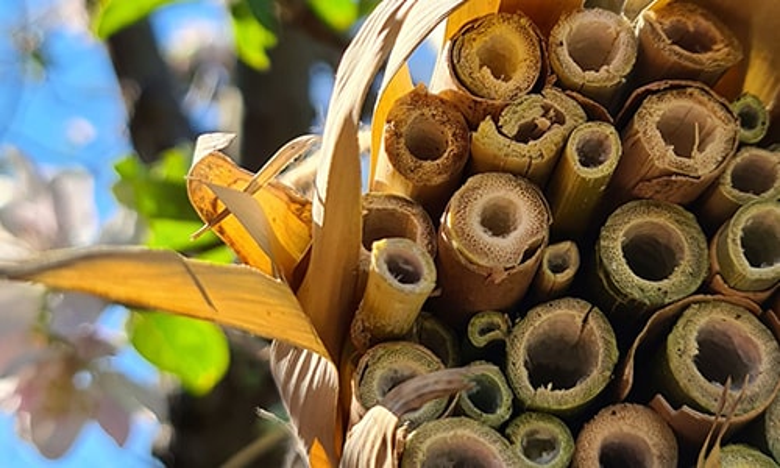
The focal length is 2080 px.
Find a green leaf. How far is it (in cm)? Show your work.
Position in the image: (181, 348)
Opposite edges: (130, 319), (225, 372)
Span in the image = sqrt((225 - 130)**2 + (372 - 319)**2) = 109 px
True span ~ 2.8 cm
Distance from the camera = focal length * true span / span in the image = 2080 * 2.8 / 109 = 53.4 cm
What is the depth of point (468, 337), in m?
0.364
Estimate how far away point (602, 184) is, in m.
0.365
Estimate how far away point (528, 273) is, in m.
0.360
